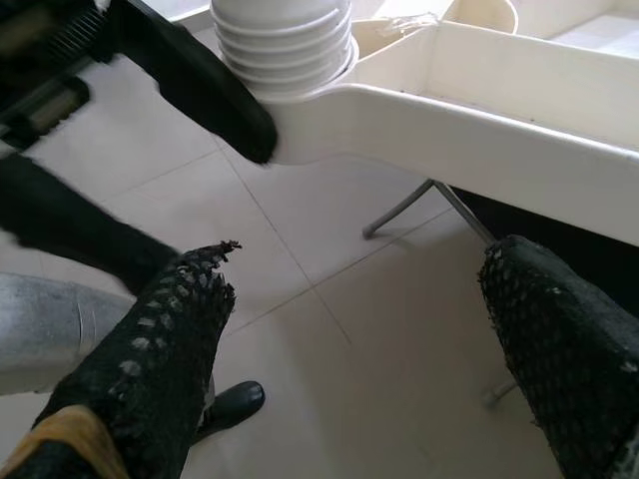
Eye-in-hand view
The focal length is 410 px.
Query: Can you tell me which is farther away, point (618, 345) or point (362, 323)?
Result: point (362, 323)
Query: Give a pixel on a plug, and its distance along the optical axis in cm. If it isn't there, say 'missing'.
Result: missing
